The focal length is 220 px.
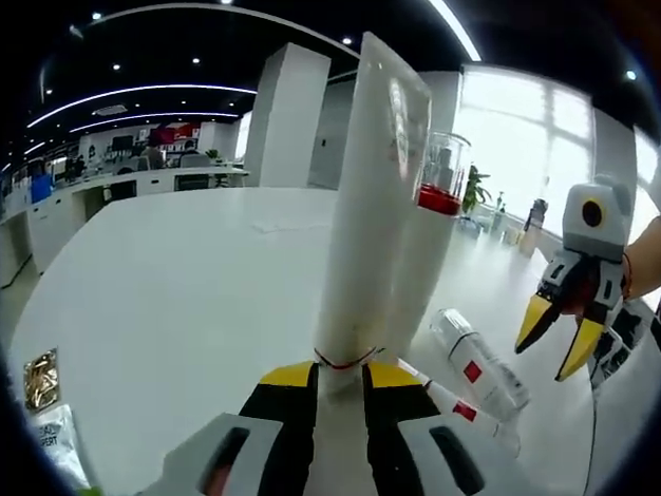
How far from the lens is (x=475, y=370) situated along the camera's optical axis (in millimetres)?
125

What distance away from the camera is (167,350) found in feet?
0.40

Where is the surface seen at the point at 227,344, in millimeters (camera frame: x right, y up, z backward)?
(-80, -73, -147)

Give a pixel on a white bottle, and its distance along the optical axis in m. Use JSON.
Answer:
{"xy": [441, 178], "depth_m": 0.119}

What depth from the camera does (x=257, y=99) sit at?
7.766 ft

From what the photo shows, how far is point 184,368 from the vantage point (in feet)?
0.37

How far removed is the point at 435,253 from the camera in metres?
0.13

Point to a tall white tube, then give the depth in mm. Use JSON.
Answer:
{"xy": [372, 205], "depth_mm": 78}

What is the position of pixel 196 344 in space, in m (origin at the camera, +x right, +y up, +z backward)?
(-0.104, -0.073, -0.138)

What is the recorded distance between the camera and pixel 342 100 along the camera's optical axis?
2.85 meters

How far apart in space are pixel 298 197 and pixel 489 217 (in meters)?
1.04

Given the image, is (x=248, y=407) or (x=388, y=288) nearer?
(x=248, y=407)

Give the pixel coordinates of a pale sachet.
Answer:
(58, 437)

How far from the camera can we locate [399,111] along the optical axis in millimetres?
67

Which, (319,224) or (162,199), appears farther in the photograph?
(162,199)

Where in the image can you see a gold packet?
[40, 379]

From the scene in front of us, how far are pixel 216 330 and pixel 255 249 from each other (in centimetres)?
17.3

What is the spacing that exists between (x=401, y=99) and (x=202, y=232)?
38.0cm

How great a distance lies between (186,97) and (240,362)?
5.96 m

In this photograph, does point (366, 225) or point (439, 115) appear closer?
point (366, 225)

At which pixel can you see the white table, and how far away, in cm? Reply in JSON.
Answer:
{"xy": [180, 279], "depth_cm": 21.1}

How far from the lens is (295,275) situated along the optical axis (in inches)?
10.47
